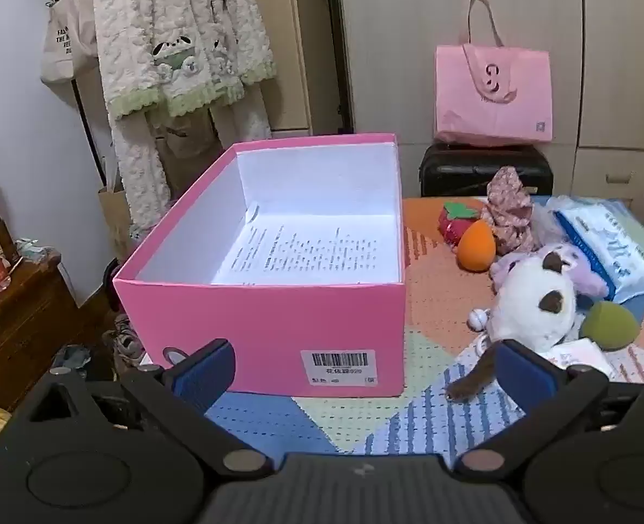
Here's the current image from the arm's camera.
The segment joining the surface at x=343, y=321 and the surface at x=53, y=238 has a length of 141.0 cm.
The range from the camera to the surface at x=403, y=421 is 27.3 cm.
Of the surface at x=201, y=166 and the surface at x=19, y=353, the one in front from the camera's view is the surface at x=19, y=353.
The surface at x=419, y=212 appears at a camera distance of 52.0 cm.
